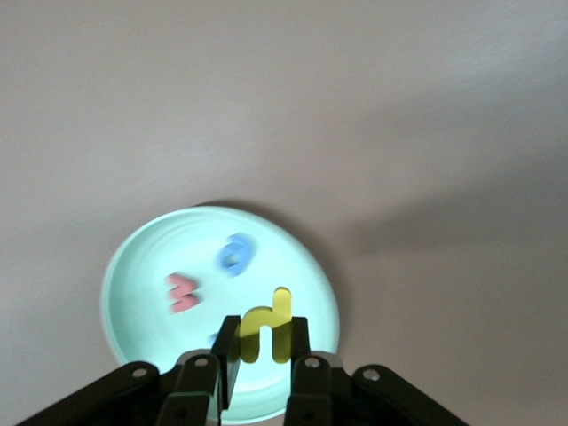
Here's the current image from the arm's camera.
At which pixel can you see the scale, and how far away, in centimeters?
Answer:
I don't see a scale.
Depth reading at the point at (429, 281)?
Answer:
In this image, the depth of the point at (429, 281) is roughly 28.1 centimetres.
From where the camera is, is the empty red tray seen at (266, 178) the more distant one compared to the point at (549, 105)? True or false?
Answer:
There isn't an empty red tray in this view.
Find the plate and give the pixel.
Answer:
(133, 265)
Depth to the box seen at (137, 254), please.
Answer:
The camera can't see the box from here.
